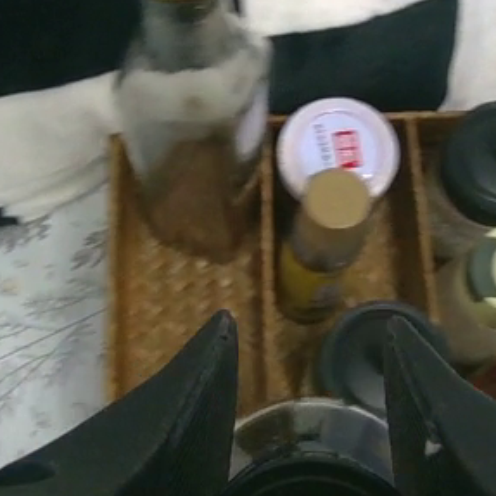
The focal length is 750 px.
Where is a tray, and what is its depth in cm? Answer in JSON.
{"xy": [171, 286], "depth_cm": 45.2}
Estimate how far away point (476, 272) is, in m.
0.361
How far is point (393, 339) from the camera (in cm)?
13.4
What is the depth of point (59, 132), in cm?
36.4
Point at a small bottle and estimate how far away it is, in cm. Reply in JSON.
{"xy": [329, 228], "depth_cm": 31.3}
